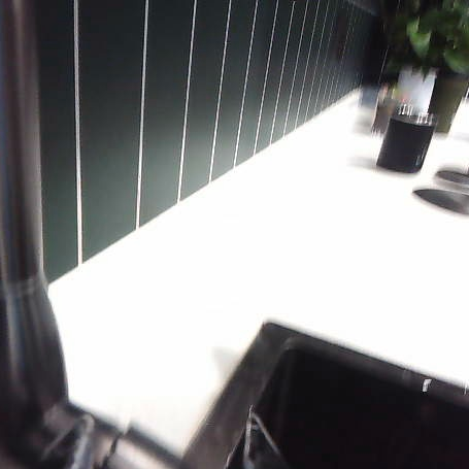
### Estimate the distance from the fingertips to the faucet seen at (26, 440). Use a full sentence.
Measured at the fingertips, my distance to the faucet seen at (26, 440) is 3.6 inches.

